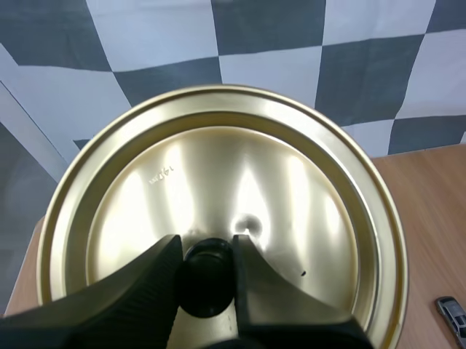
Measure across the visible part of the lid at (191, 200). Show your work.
Actual size ≈ 17.4 cm
Edges: (60, 183), (401, 229)
Apparent size = √((401 - 60)² + (229 - 183)²) = 344 px
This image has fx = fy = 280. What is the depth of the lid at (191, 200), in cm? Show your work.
Distance from the camera = focal length × actual size / apparent size = 280 × 17.4 / 344 = 14.2 cm
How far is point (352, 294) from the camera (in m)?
0.14
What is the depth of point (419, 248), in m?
0.46
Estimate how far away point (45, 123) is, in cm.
49.9
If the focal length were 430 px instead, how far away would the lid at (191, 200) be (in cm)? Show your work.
Distance from the camera = focal length × actual size / apparent size = 430 × 17.4 / 344 = 21.7 cm
